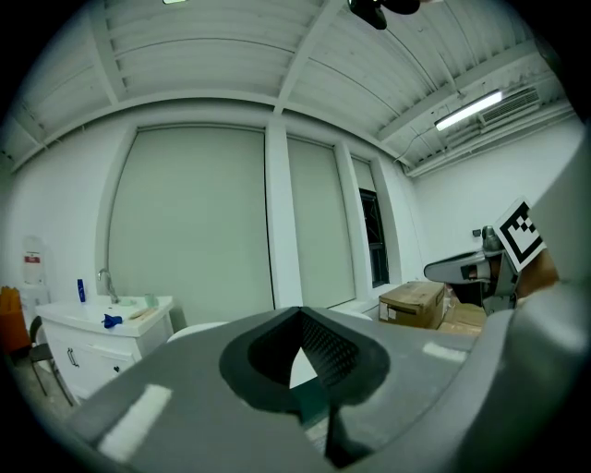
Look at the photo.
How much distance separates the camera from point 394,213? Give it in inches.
Approx. 69.5 in
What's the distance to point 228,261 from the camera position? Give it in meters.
Approx. 0.994 m
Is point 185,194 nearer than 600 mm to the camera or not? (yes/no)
No
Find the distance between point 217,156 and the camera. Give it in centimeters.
Approx. 101.9 cm
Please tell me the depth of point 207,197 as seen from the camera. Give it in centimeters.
Approx. 96.9 cm
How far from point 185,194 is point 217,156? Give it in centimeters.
Approx. 42.9 cm
